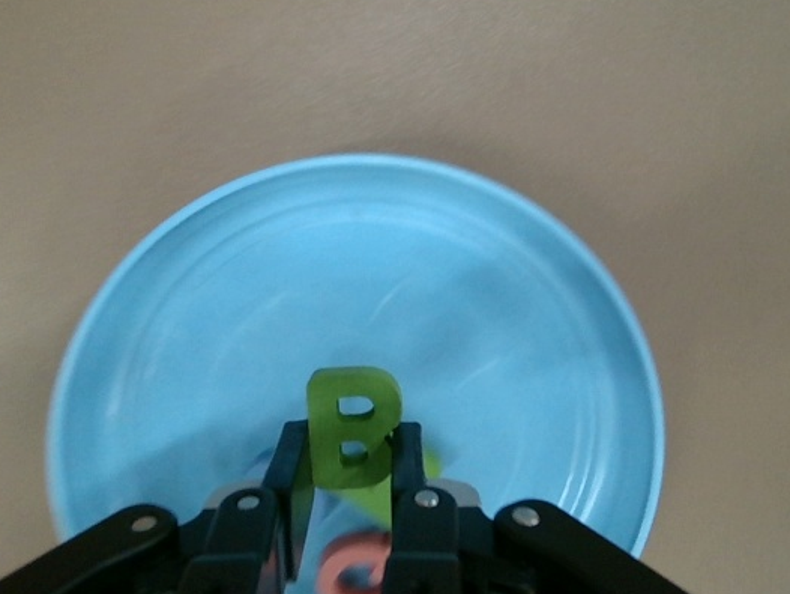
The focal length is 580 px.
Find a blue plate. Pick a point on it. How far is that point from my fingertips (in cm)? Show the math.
Where the fingertips would meet: at (351, 456), depth ≈ 16.4 cm
Blue plate: at (404, 265), depth ≈ 19.9 cm
Ahead = object depth − fingertip depth = 19.9 − 16.4 = 3.5 cm
Right of the fingertips ≈ 1.6 cm
Down from the fingertips ≈ -5.3 cm
Straight-line distance = √(ahead² + right² + down²) = √(3.5² + 1.6² + (-5.3)²) = 6.5 cm
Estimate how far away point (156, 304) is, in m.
0.193
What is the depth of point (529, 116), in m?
0.201
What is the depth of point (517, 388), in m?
0.204
